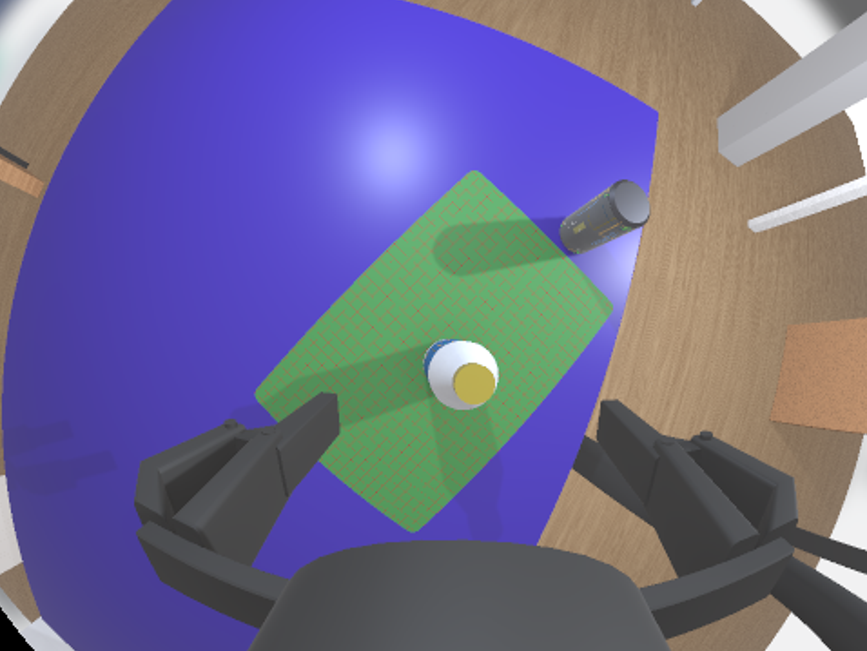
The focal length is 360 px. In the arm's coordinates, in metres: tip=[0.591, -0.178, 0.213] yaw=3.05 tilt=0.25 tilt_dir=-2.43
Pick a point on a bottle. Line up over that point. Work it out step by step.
Bottle: pixel (467, 379)
Spot straight below the gripper: (437, 376)
Gap right in the image: about 0.018 m
Gap up in the image: about 0.003 m
Image right, in the arm's axes = (cos(yaw), sin(yaw)) = (cos(3.05), sin(3.05)) = (-0.996, 0.091)
Image up, in the arm's axes = (-sin(yaw), cos(yaw)) = (-0.091, -0.996)
Move = gap right * image right + gap up * image up = 0.018 * (-0.996, 0.091) + 0.003 * (-0.091, -0.996) = (-0.018, -0.001) m
New position = tip + move = (0.591, -0.178) + (-0.018, -0.001) = (0.573, -0.179) m
Length of the move = sqrt((-0.018)^2 + (-0.001)^2) = 0.018 m
Lined up before moving (within 0.02 m)? 0.018 < 0.02, so yes
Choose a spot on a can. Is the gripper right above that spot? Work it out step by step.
Can: pixel (606, 218)
Spot straight below the gripper: (437, 376)
Gap right in the image: about 0.168 m
Gap up in the image: about 0.153 m
Image right, in the arm's axes = (cos(yaw), sin(yaw)) = (cos(3.05), sin(3.05)) = (-0.996, 0.091)
Image up, in the arm's axes = (-sin(yaw), cos(yaw)) = (-0.091, -0.996)
Move = gap right * image right + gap up * image up = 0.168 * (-0.996, 0.091) + 0.153 * (-0.091, -0.996) = (-0.181, -0.137) m
New position = tip + move = (0.591, -0.178) + (-0.181, -0.137) = (0.410, -0.315) m
Length of the move = sqrt((-0.181)^2 + (-0.137)^2) = 0.227 m
Lined up (within 0.02 m)? 0.227 >= 0.02, so no
